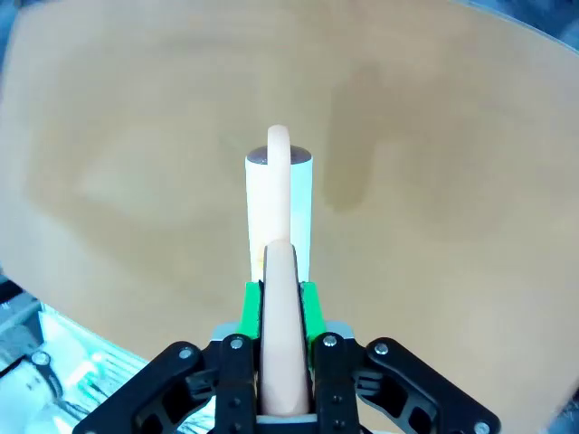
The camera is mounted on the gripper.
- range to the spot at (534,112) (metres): 0.279
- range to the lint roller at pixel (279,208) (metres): 0.196
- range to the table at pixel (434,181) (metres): 0.328
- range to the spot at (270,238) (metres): 0.199
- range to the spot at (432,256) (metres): 0.348
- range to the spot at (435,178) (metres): 0.327
